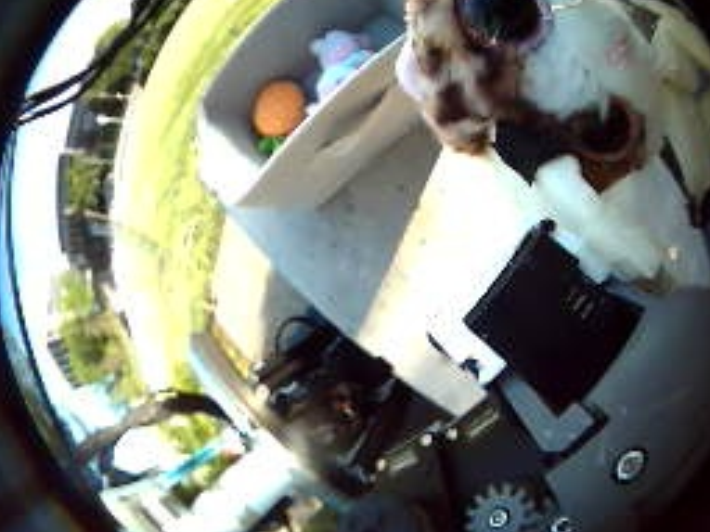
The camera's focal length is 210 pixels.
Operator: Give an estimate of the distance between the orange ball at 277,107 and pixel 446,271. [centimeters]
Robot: 36.5 centimetres
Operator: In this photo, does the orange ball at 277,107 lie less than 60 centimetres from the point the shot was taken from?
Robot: yes
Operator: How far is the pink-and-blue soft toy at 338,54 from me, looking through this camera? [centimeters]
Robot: 20.3 centimetres
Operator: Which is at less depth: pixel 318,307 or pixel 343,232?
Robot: pixel 343,232
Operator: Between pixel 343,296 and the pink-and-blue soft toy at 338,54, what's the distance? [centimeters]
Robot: 38.9 centimetres
